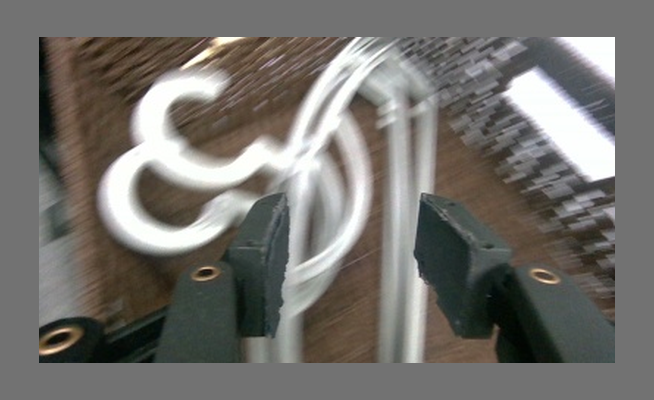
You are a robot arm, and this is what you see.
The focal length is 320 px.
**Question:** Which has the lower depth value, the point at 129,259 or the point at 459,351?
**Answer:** the point at 129,259

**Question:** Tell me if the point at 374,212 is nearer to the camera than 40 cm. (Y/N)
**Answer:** Y

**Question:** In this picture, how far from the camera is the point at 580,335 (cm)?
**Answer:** approximately 5.1 cm

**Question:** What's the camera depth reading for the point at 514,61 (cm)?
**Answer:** approximately 20.4 cm

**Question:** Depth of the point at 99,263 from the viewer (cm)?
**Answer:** approximately 13.7 cm

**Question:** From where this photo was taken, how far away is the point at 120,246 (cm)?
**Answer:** approximately 15.9 cm

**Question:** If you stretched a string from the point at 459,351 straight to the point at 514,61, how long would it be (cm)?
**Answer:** approximately 19.8 cm

